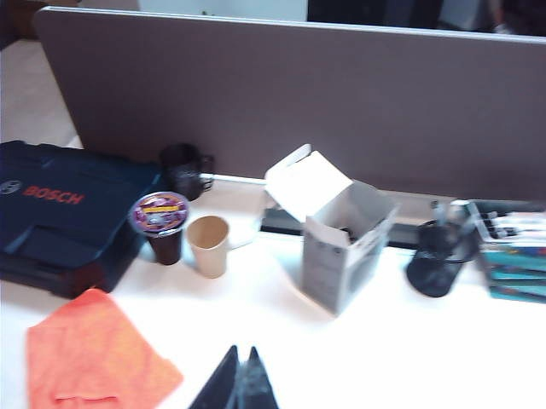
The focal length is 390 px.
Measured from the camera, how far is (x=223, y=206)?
0.814 metres

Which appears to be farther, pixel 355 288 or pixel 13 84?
pixel 13 84

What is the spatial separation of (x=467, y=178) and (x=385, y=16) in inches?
49.40

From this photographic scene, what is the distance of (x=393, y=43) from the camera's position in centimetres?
60.7

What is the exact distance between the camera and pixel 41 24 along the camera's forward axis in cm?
68.0

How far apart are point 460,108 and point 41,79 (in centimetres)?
319.4

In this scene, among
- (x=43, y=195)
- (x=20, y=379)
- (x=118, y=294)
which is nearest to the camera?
(x=20, y=379)

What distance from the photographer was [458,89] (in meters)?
0.636

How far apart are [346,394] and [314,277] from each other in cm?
16.8

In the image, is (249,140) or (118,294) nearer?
(118,294)

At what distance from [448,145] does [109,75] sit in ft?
2.102

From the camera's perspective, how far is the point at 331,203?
1.934 feet

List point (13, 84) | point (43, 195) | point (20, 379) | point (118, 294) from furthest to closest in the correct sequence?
point (13, 84)
point (43, 195)
point (118, 294)
point (20, 379)

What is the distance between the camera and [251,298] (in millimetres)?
650

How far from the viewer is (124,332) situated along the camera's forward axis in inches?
23.42

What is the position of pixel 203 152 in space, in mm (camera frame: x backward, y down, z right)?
(-825, -114, -164)

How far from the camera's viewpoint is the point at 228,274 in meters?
0.685

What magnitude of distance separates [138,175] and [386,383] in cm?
55.9

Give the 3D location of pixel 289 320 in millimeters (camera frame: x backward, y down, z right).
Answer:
(-620, 185, 15)

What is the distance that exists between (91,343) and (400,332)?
47.0cm

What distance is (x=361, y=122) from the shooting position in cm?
70.9

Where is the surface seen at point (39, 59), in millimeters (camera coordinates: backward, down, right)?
(-3190, -1204, -1977)

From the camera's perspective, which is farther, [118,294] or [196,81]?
[196,81]
